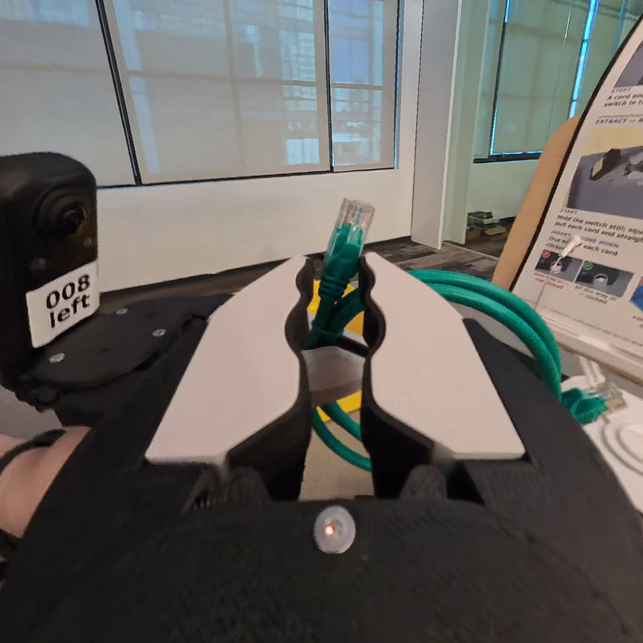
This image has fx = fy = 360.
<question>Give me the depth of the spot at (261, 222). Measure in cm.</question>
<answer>293.7 cm.</answer>
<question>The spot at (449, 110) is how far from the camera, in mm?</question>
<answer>The camera is 2857 mm from the spot at (449, 110).</answer>
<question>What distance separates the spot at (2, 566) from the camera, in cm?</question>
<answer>Approximately 31.7 cm.</answer>
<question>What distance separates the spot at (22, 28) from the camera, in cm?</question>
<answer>The spot at (22, 28) sits about 190.9 cm away.</answer>
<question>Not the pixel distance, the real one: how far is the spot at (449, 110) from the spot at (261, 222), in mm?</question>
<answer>Somewhere around 1888 mm.</answer>
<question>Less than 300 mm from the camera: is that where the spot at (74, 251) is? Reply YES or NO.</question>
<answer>YES.</answer>
